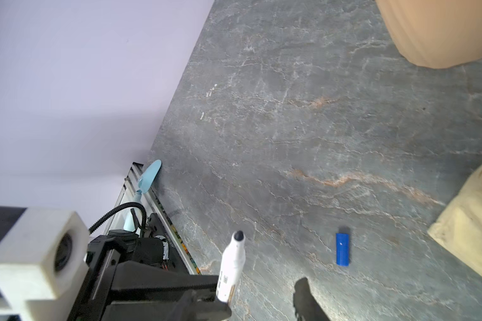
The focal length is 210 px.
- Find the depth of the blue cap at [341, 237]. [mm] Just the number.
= 246
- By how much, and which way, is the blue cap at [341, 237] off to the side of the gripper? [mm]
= 112 right
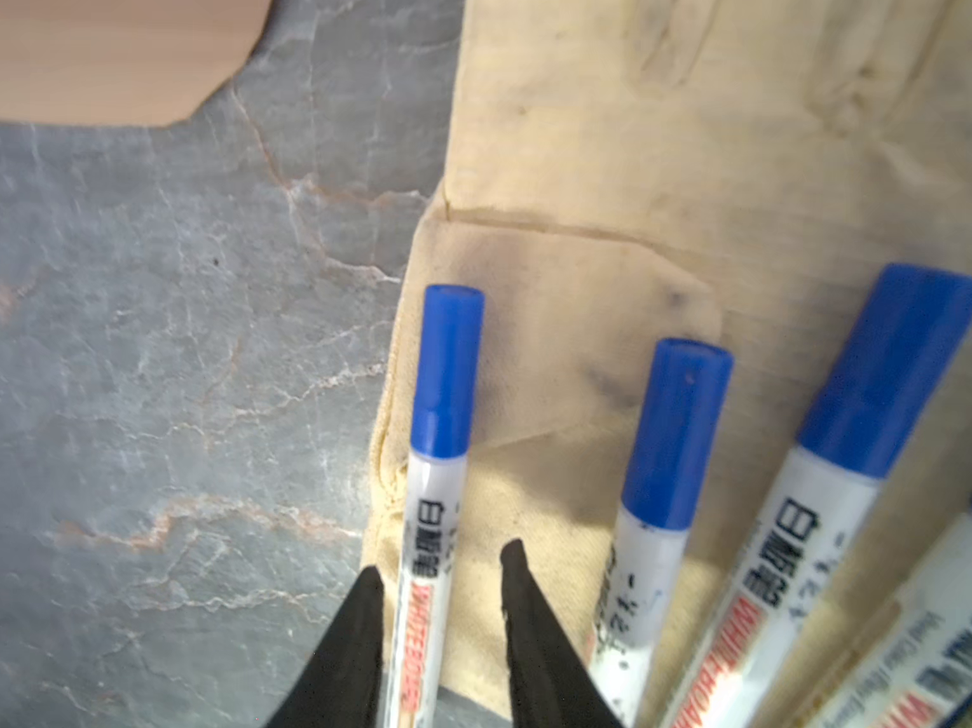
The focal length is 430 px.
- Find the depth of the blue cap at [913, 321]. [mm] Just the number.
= 70
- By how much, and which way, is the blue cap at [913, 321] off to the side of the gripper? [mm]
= 78 right
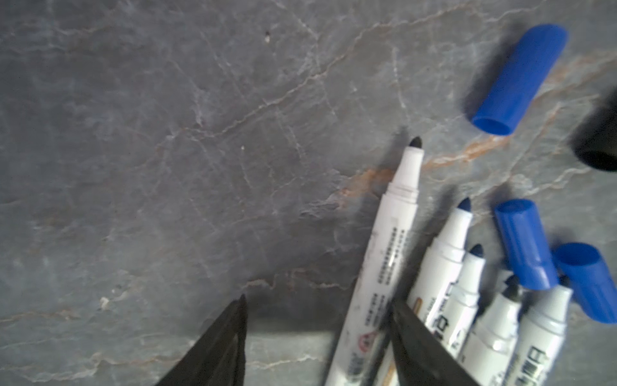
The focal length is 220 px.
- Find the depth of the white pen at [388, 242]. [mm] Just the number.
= 86
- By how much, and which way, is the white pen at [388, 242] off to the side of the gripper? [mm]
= 31 right
